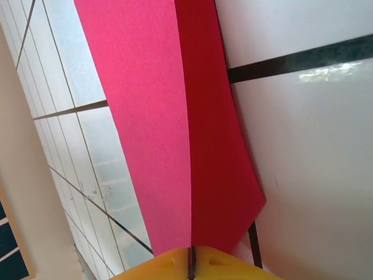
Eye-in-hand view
Could you estimate how far the paper located at (x=150, y=109) is from the camera?

Approximately 11.7 cm.

What is the distance between the camera and the surface at (x=186, y=57)?

I'd say 7.7 cm.

Looking at this photo, would you say the surface at (x=219, y=211) is nearer to the camera than the surface at (x=359, y=193)?

No

What is the depth value of the surface at (x=296, y=75)?

Roughly 6.5 cm.

